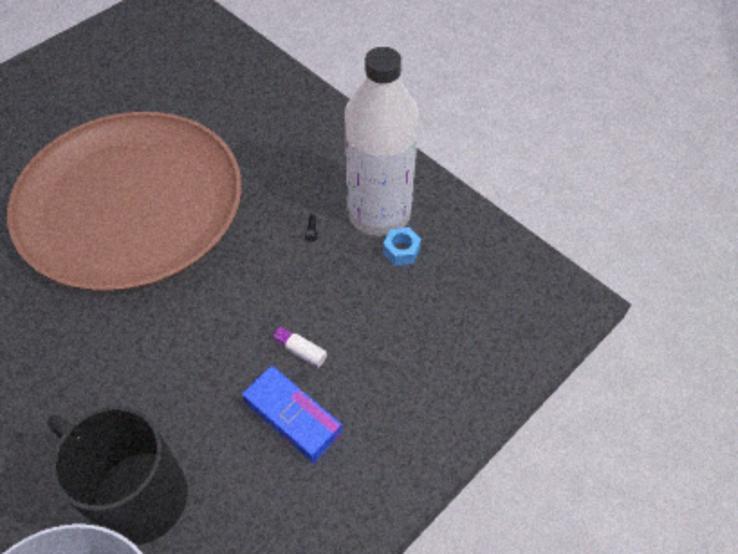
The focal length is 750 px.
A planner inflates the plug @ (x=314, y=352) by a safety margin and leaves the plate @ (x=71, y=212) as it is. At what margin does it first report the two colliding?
approx. 10.6 cm

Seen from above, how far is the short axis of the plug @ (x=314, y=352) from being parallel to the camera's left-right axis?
approx. 57 degrees

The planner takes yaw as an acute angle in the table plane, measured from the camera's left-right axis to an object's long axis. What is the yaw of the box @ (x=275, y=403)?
approx. 41 degrees

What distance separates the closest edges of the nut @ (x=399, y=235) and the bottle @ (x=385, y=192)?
approx. 0.6 cm

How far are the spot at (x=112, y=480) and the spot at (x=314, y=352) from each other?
approx. 19.4 cm

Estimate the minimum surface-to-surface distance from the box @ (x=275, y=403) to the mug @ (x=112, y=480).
approx. 7.3 cm

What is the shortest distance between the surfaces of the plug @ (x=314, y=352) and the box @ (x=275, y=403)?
approx. 2.5 cm

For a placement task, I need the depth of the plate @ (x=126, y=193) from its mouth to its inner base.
approx. 1.7 cm

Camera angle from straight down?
approx. 33 degrees

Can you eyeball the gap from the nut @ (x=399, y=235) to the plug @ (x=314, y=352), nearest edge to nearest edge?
approx. 11.8 cm

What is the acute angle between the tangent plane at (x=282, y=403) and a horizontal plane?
approx. 0 degrees

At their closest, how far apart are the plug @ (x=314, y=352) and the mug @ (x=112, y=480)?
approx. 13.3 cm

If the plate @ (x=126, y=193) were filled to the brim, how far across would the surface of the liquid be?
approx. 22.0 cm

